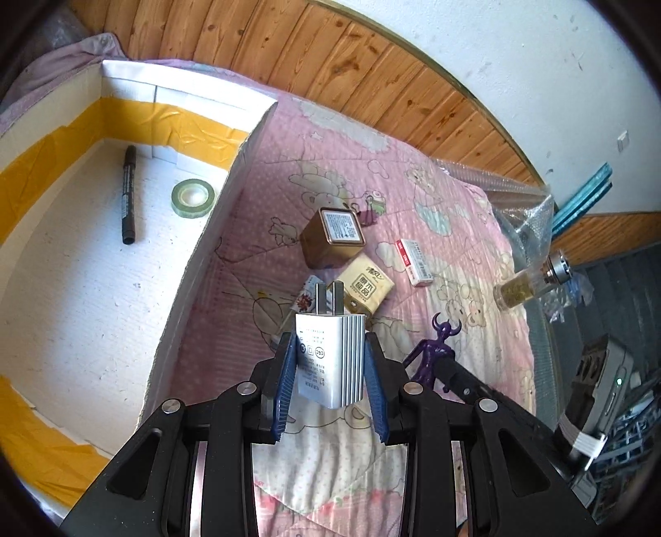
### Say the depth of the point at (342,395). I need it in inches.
Approximately 4.1 inches

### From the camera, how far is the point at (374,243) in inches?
Approximately 13.3 inches

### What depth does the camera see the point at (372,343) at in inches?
Approximately 4.2 inches

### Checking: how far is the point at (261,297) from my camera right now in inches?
Approximately 9.1 inches

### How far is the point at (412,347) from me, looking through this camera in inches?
Approximately 11.4 inches

